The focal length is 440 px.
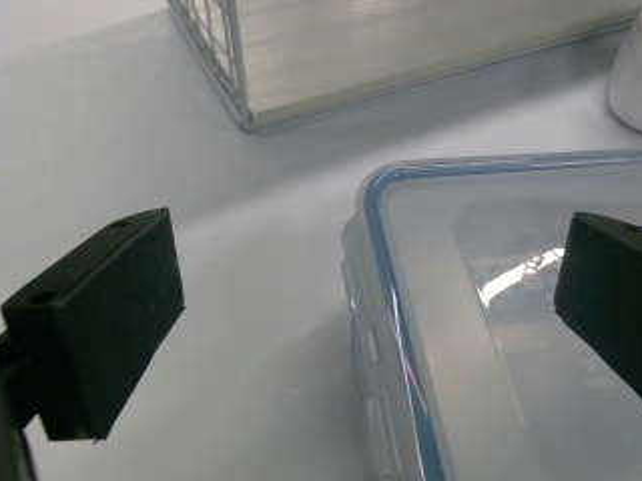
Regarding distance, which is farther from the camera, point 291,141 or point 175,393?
point 291,141

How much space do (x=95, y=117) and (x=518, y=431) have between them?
26.8cm

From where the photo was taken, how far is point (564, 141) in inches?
10.28

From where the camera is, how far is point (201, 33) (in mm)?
286

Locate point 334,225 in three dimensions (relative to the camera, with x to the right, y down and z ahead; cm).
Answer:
(0.7, -0.7, 21.6)

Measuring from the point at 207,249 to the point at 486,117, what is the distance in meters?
0.190

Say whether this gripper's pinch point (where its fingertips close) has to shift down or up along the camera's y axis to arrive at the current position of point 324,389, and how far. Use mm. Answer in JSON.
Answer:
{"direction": "down", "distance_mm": 56}

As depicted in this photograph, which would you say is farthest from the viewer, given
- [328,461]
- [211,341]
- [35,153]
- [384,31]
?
[384,31]

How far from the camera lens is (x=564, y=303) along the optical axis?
0.094m

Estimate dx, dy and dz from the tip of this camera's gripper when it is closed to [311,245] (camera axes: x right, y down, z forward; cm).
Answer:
(-1.9, 0.0, 9.7)

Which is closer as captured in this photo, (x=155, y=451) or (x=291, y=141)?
(x=155, y=451)

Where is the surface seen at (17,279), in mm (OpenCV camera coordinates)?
(-131, 17, 193)

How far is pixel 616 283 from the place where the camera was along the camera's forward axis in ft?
0.260

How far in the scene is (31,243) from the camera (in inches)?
8.02

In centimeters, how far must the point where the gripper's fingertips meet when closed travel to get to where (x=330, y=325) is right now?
8.2

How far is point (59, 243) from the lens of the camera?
20.4 centimetres

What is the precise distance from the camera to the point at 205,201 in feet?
0.728

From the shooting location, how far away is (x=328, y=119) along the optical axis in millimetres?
263

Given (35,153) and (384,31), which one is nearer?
(35,153)

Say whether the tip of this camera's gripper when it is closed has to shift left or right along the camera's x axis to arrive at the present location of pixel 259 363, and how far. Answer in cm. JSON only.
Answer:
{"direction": "left", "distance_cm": 3.9}

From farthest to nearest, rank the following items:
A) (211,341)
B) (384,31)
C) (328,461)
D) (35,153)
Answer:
1. (384,31)
2. (35,153)
3. (211,341)
4. (328,461)

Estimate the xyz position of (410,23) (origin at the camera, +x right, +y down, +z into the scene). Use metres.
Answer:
(0.063, -0.154, 0.304)

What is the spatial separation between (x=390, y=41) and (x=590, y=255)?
0.245m

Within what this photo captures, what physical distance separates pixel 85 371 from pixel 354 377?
0.398 feet

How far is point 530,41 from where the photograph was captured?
0.303 m

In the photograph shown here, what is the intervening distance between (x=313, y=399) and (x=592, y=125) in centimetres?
24.8
